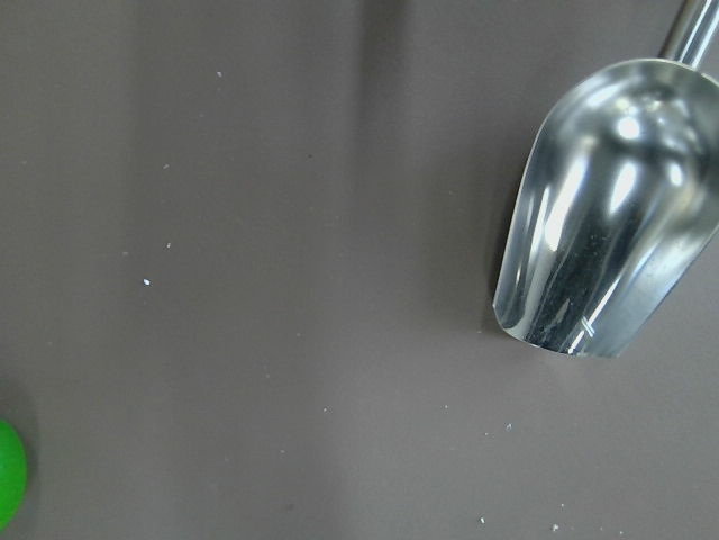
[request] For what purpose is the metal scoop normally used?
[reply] Scooping up loose or granular material
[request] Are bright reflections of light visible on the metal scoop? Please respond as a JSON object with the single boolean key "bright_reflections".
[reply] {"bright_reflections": true}
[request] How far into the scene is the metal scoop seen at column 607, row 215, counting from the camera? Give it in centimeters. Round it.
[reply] 25cm
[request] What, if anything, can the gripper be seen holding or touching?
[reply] The gripper cannot be clearly seen in the photograph, and nothing is visibly being held.
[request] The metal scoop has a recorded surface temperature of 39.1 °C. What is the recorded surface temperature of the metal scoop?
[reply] 39.1 °C
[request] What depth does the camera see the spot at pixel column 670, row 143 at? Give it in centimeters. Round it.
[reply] 24cm
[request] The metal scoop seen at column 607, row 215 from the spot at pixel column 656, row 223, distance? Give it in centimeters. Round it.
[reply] 2cm
